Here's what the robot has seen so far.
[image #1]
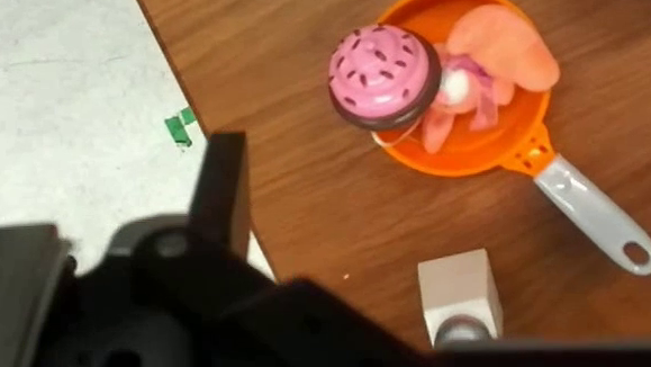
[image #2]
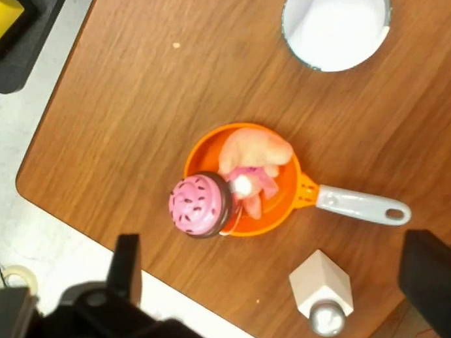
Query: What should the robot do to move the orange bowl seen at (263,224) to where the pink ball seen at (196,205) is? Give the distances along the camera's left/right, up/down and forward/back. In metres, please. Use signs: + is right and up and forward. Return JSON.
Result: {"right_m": -0.053, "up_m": 0.016, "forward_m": -0.045}
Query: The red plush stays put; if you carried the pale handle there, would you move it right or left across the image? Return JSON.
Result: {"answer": "left"}
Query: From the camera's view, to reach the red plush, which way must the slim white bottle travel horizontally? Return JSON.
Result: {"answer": "left"}
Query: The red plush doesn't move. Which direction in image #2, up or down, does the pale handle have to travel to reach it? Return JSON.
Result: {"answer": "up"}
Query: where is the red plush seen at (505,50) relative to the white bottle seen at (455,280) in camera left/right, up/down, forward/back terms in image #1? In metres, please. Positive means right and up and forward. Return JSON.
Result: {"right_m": 0.017, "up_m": 0.107, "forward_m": -0.026}
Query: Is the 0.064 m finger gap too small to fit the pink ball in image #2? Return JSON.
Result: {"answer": false}
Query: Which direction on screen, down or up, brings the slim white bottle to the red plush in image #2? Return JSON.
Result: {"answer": "up"}
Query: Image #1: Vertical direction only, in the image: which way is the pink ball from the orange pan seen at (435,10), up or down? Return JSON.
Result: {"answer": "down"}
